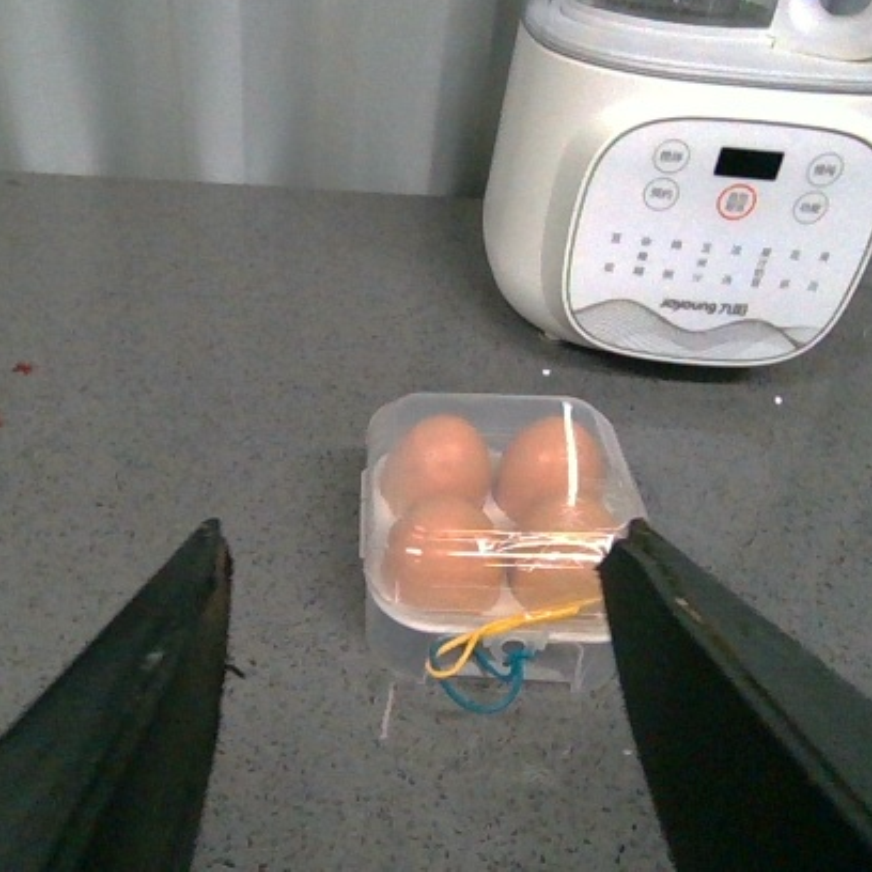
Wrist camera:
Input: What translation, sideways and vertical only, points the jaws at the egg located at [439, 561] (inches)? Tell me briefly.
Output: 1.0 inches to the right and 4.8 inches down.
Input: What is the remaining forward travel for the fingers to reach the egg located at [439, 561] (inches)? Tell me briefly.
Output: Around 5.2 inches forward.
